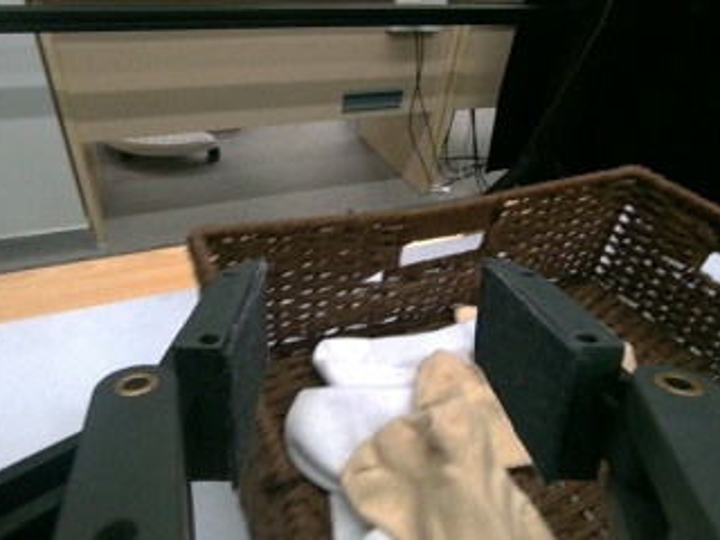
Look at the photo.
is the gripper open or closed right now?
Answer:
Open
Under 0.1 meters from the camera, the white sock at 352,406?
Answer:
no
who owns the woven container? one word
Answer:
Unknown
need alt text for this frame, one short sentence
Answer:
A black robot gripper reaches over a brown woven basket holding white and beige cloth items.
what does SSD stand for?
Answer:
Solid-state drive
